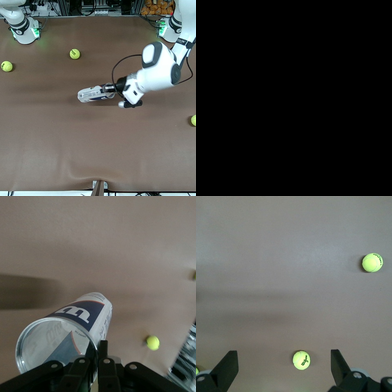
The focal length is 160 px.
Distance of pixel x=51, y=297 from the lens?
406 mm.
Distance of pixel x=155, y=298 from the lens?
707 mm.
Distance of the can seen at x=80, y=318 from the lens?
154 mm.
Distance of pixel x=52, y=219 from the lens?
337 mm.
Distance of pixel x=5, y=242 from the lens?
307 mm.
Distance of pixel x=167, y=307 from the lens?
818 mm.
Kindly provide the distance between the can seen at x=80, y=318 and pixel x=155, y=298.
621 mm.
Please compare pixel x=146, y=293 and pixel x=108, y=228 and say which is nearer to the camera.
Pixel x=108, y=228.
